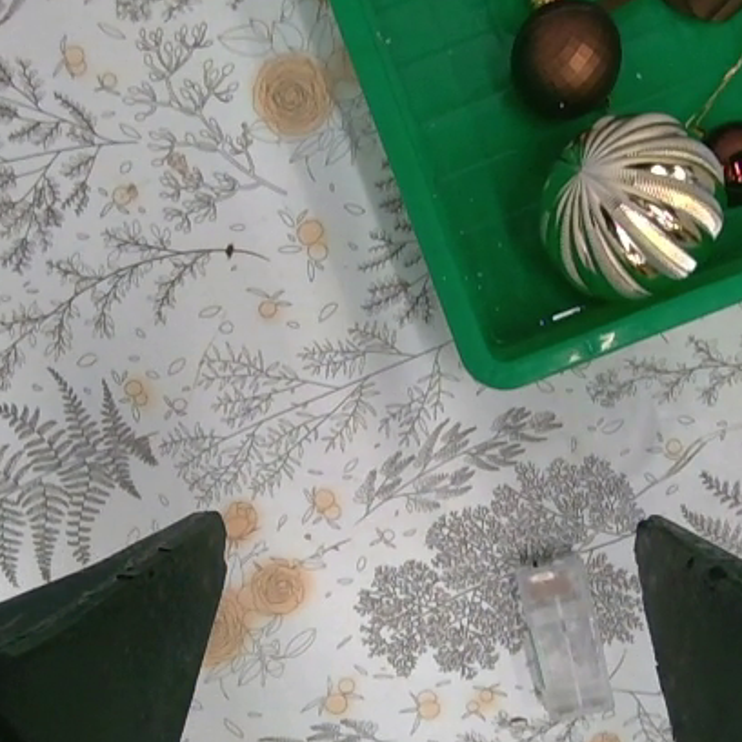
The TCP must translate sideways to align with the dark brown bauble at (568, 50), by 5.6 cm right.
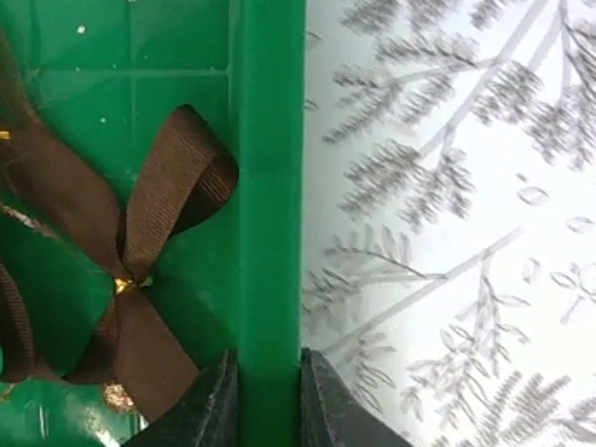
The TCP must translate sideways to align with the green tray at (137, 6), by 3.5 cm left.
